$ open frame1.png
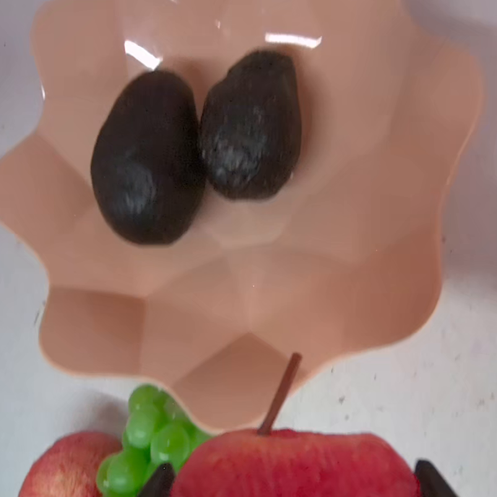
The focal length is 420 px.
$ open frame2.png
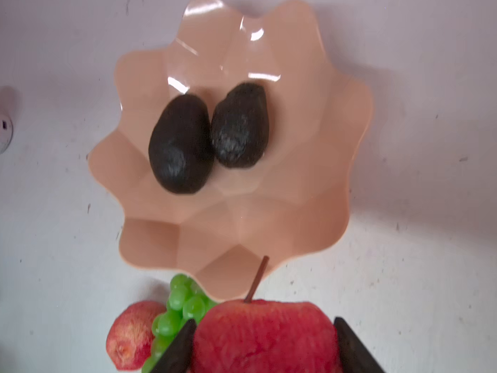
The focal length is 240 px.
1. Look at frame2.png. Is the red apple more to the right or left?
Left.
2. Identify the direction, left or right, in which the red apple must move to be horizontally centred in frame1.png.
Right.
